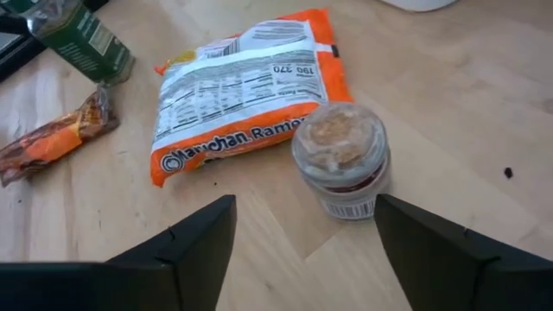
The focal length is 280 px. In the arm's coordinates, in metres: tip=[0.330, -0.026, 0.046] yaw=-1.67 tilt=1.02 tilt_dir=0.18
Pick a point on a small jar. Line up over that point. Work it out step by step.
Small jar: pixel (340, 149)
Spot straight below the gripper: (334, 239)
Error right in the picture ≈ 0.019 m
Error up in the picture ≈ 0.016 m
Picture right, in the arm's axes = (cos(yaw), sin(yaw)) = (cos(-1.67), sin(-1.67)) = (-0.099, -0.995)
Picture up, in the arm's axes = (-sin(yaw), cos(yaw)) = (0.995, -0.099)
Move = error right × picture right + error up × picture up = 0.019 × (-0.099, -0.995) + 0.016 × (0.995, -0.099) = (0.014, -0.020) m
Target = tip + move = (0.330, -0.026) + (0.014, -0.020) = (0.344, -0.046) m
Length of the move = √(0.014² + (-0.020)²) = 0.024 m
Already lined up (within 0.02 m)? 0.024 ≥ 0.02, so no
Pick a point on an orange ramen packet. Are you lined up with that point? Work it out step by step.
Orange ramen packet: pixel (246, 85)
Spot straight below the gripper: (334, 239)
Error right in the picture ≈ -0.037 m
Error up in the picture ≈ 0.094 m
Picture right, in the arm's axes = (cos(yaw), sin(yaw)) = (cos(-1.67), sin(-1.67)) = (-0.099, -0.995)
Picture up, in the arm's axes = (-sin(yaw), cos(yaw)) = (0.995, -0.099)
Move = error right × picture right + error up × picture up = -0.037 × (-0.099, -0.995) + 0.094 × (0.995, -0.099) = (0.097, 0.028) m
Target = tip + move = (0.330, -0.026) + (0.097, 0.028) = (0.427, 0.002) m
Length of the move = √(0.097² + 0.028²) = 0.101 m
Lined up (within 0.02 m)? 0.101 ≥ 0.02, so no
